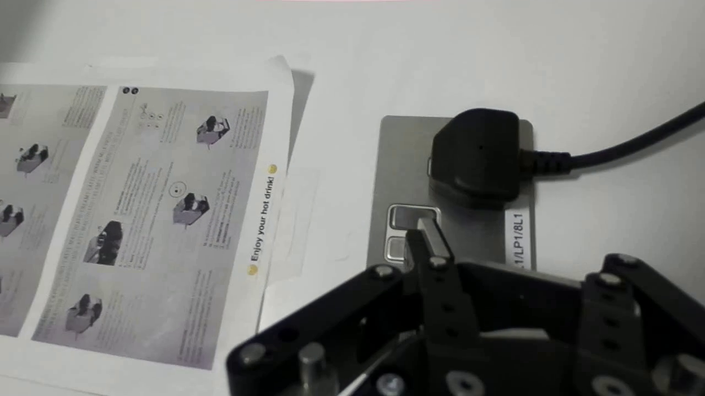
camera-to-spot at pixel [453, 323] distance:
8.9 centimetres
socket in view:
1
